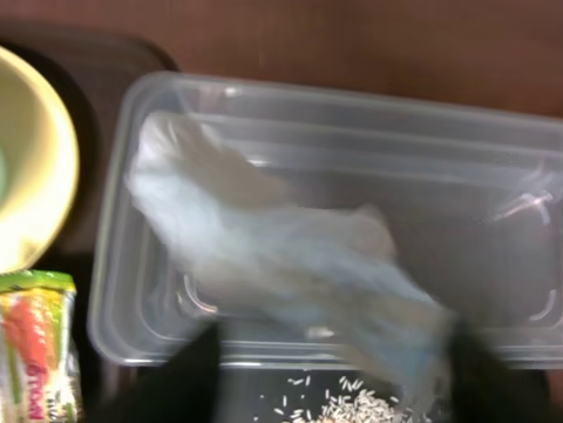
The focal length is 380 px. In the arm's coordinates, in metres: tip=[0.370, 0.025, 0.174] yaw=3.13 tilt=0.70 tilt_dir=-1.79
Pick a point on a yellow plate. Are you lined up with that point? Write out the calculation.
Yellow plate: at (12, 100)
Where the gripper would land, going straight down: (288, 322)
Error right in the image: about -0.195 m
Error up in the image: about 0.146 m
Image right, in the arm's axes = (cos(yaw), sin(yaw)) = (cos(3.13), sin(3.13)) = (-1.000, 0.012)
Image up, in the arm's axes = (-sin(yaw), cos(yaw)) = (-0.012, -1.000)
Move = error right * image right + error up * image up = -0.195 * (-1.000, 0.012) + 0.146 * (-0.012, -1.000) = (0.193, -0.148) m
New position = tip + move = (0.370, 0.025) + (0.193, -0.148) = (0.563, -0.123) m
Distance to move = sqrt(0.193^2 + (-0.148)^2) = 0.243 m
Lined up (within 0.02 m)? 0.243 >= 0.02, so no
